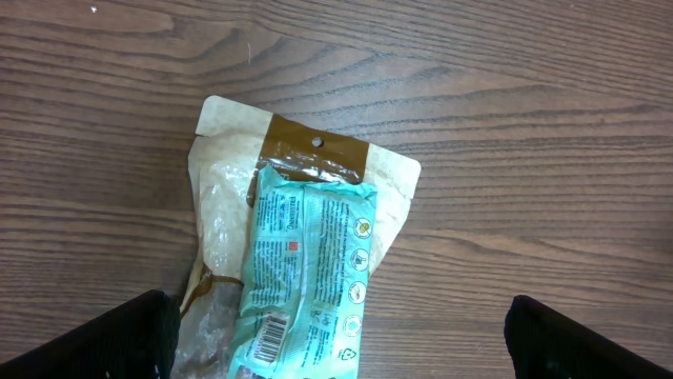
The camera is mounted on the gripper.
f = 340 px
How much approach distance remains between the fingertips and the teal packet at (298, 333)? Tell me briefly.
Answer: Approximately 7.2 cm.
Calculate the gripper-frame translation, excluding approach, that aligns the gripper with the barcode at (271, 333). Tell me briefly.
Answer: Correction is 3.7 cm to the left and 8.9 cm down.
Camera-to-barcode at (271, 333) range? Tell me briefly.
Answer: 19.7 cm from the camera.
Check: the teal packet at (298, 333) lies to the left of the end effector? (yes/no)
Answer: Yes.
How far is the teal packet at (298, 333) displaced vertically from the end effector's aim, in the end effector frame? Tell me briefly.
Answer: The teal packet at (298, 333) is 9.1 cm down.
